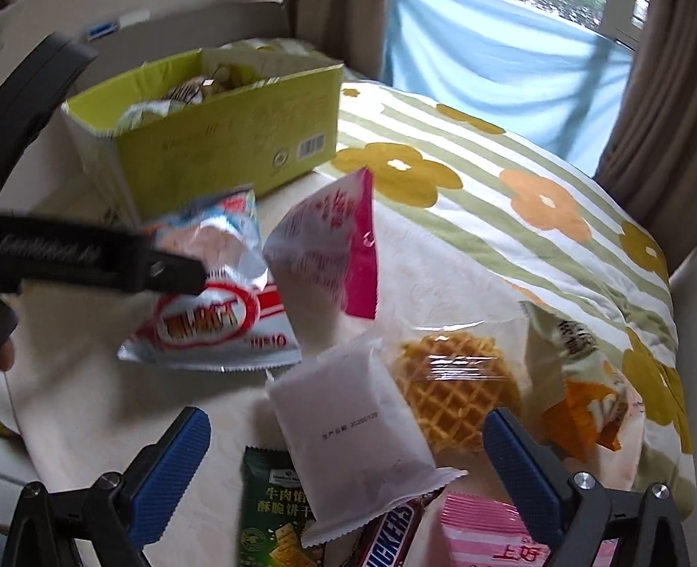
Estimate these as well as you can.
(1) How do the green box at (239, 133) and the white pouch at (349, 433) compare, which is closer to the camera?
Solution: Pretty sure it's the white pouch.
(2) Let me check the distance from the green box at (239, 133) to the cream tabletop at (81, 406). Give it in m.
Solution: Close to 0.242m.
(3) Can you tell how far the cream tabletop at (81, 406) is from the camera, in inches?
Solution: Approximately 6.3in.
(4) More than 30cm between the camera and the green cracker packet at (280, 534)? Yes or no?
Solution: no
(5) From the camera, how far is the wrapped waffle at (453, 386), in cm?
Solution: Its depth is about 17.7cm.
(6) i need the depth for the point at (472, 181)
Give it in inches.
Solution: Somewhere near 28.7in.
